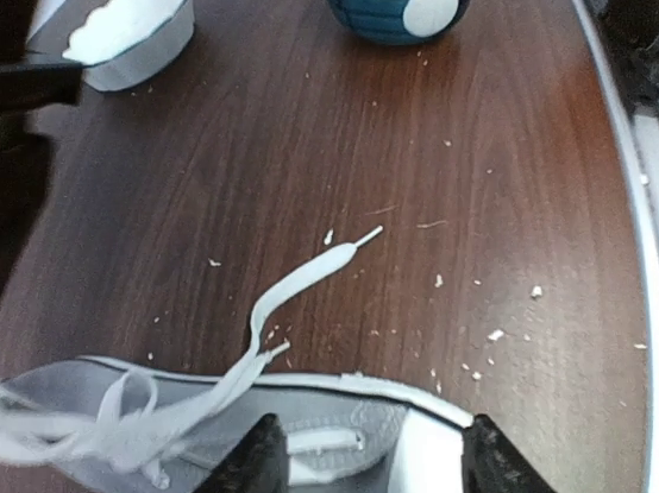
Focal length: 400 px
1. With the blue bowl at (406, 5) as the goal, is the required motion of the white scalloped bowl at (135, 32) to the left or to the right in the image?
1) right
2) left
1
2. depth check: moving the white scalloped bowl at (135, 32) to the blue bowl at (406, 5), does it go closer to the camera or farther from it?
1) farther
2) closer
2
